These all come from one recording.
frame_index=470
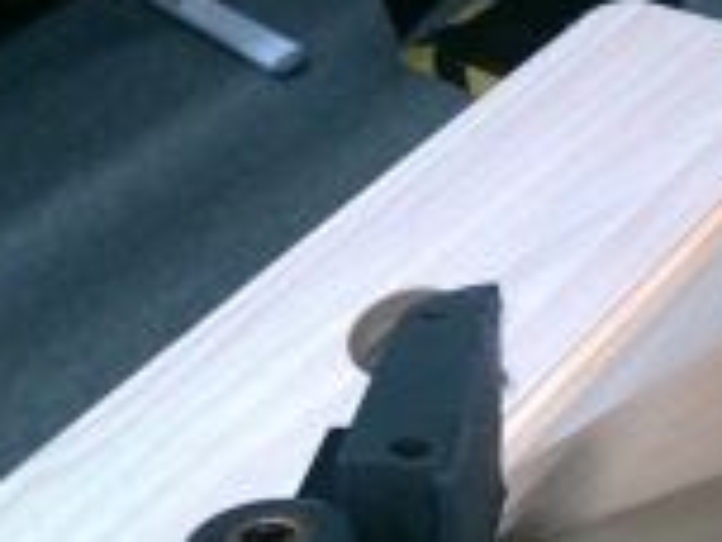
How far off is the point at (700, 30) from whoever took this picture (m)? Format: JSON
{"value_m": 0.52}

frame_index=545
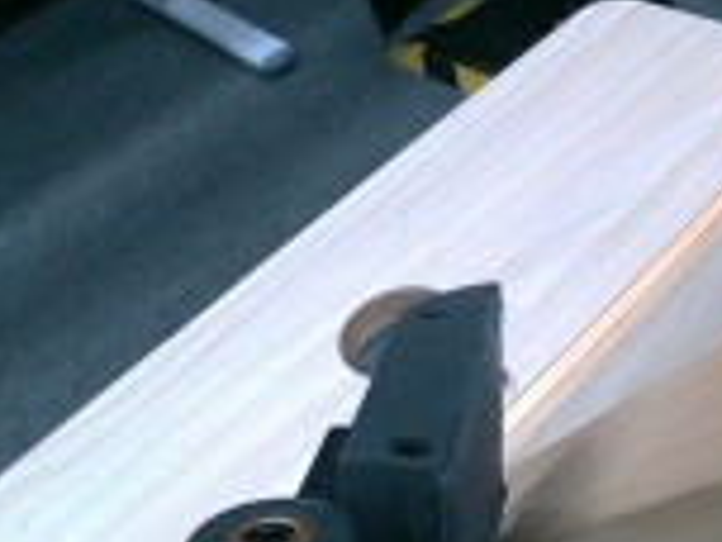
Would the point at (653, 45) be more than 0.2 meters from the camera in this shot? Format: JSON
{"value": true}

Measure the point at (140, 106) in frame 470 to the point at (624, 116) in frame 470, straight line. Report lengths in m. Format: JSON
{"value_m": 1.57}

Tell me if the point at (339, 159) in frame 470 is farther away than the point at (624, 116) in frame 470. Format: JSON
{"value": true}

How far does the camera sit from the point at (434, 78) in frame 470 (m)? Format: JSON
{"value_m": 1.77}

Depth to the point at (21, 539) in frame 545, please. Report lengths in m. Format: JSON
{"value_m": 0.41}

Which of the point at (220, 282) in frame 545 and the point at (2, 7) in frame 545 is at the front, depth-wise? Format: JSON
{"value": "point at (220, 282) in frame 545"}

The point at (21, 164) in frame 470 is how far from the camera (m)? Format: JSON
{"value_m": 1.93}

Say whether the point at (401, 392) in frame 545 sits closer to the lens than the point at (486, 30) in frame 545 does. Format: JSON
{"value": true}

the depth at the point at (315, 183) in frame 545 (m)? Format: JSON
{"value_m": 1.64}

